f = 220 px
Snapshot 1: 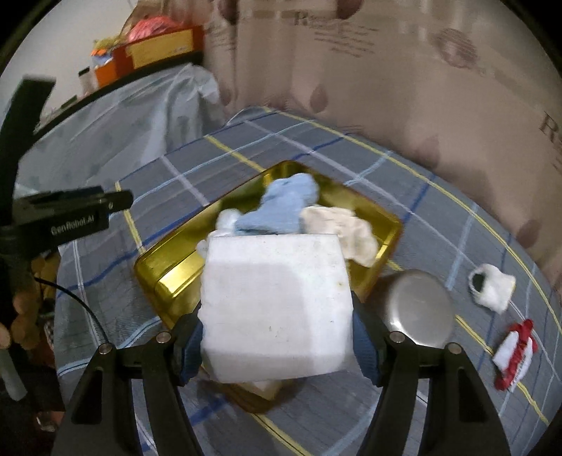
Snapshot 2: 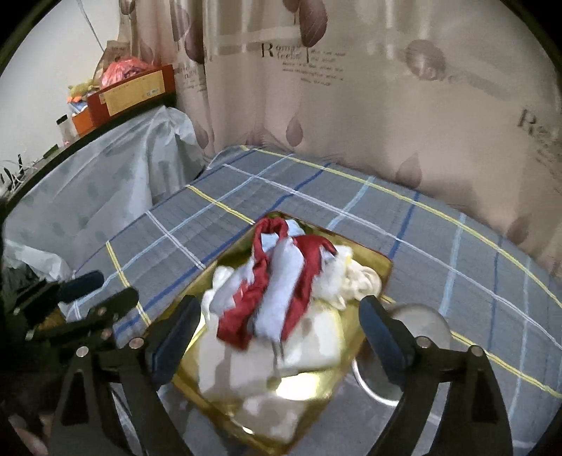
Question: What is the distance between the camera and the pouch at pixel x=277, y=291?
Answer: 14.0 centimeters

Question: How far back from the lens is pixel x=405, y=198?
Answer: 36.1 centimeters

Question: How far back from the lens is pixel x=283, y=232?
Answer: 17.9 centimeters

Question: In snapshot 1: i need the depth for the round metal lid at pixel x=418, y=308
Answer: 15.7 centimeters

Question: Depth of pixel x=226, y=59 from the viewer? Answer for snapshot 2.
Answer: 37.4 centimeters

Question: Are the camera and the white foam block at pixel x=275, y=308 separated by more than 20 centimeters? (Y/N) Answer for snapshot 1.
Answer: N

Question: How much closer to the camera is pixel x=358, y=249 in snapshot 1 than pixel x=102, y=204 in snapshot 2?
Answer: 37.9 centimeters

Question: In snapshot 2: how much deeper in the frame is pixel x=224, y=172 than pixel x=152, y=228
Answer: 12.1 centimeters

